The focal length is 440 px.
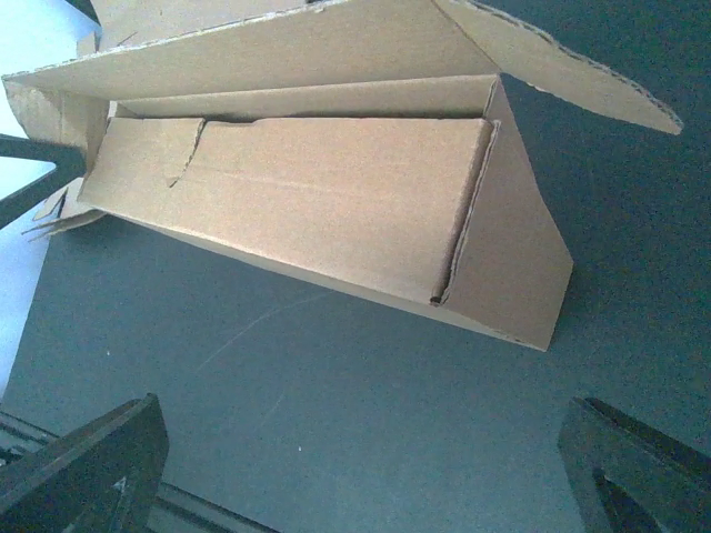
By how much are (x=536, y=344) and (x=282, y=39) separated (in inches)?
7.96

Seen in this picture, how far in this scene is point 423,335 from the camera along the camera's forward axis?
0.320 meters

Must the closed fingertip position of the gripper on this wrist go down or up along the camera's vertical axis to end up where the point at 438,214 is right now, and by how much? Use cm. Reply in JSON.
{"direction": "up", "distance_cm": 4.9}

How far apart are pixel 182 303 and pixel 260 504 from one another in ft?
0.739

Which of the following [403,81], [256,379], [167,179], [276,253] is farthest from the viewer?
[256,379]

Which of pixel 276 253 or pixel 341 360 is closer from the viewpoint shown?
pixel 276 253

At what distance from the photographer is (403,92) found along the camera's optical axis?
14.4 cm

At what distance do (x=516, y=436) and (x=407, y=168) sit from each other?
0.688 ft

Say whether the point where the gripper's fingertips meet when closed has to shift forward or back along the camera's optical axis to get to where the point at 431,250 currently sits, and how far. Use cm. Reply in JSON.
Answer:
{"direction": "forward", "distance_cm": 3.2}

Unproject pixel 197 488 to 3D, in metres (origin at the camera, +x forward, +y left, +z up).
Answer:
(0.401, 0.143, -0.205)

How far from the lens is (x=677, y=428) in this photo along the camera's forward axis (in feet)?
0.759

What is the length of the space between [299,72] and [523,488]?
26.1 cm

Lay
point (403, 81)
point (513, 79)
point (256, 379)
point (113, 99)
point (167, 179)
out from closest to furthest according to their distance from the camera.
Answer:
point (403, 81), point (167, 179), point (113, 99), point (513, 79), point (256, 379)

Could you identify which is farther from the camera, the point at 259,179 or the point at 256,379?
the point at 256,379

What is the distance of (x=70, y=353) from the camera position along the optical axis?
58.0 cm

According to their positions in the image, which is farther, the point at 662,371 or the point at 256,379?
the point at 256,379

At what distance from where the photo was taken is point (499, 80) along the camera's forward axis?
126 millimetres

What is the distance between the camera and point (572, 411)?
90 mm

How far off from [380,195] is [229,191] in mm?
77

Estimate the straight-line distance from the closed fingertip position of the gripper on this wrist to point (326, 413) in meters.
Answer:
0.267

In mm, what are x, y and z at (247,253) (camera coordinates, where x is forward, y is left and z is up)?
(173, 41, 6)

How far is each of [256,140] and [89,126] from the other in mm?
147

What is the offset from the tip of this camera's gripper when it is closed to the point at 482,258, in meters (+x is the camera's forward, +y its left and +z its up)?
(0.045, -0.040, 0.036)

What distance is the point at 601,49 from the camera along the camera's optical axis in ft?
0.987

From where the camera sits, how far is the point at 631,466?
70 mm

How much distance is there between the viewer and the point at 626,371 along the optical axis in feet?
0.818

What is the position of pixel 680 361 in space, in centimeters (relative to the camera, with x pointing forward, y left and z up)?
(23.7, -18.2, -5.2)
